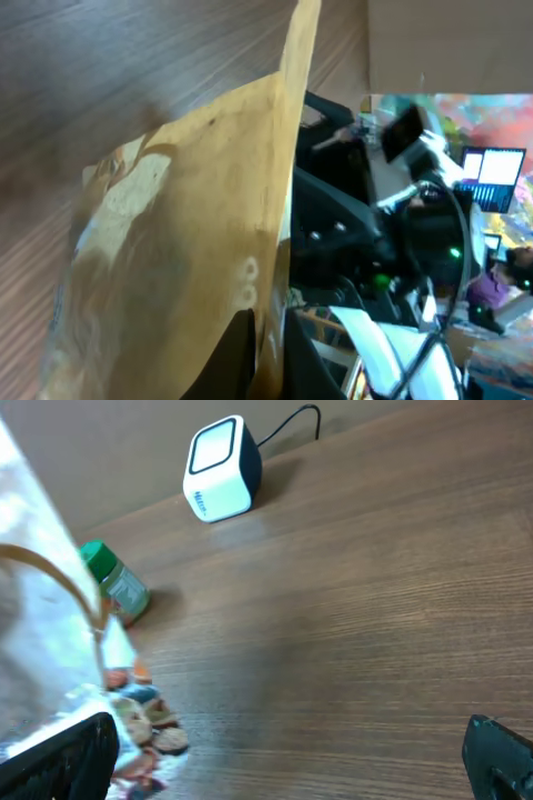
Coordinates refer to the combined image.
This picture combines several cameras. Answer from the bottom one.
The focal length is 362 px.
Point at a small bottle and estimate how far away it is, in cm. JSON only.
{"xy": [114, 582], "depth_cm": 38.0}
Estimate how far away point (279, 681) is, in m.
0.261
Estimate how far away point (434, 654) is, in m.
0.223
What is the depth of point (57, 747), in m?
0.072
